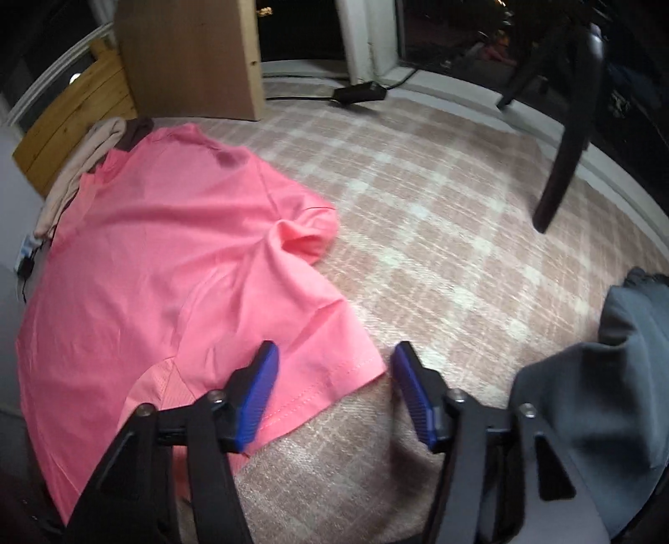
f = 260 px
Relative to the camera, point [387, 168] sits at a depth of 151 mm.
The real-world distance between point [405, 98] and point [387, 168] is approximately 112 mm.
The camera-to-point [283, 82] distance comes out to 247 mm.
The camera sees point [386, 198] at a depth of 141 mm.
